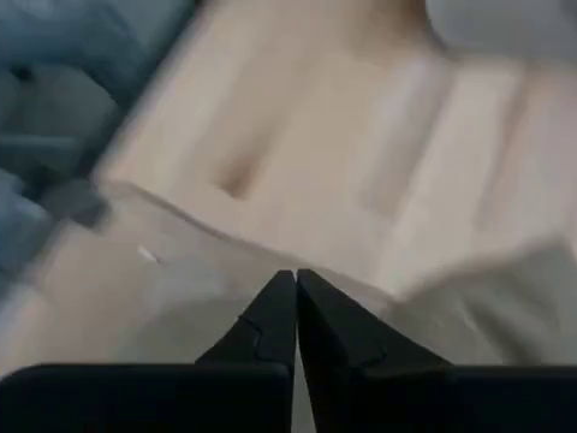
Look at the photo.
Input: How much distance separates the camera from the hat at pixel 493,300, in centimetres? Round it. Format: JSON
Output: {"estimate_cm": 24}
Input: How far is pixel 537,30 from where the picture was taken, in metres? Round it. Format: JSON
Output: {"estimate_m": 0.27}
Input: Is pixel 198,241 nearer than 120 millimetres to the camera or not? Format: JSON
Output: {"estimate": false}
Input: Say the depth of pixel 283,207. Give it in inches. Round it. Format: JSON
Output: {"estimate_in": 10}
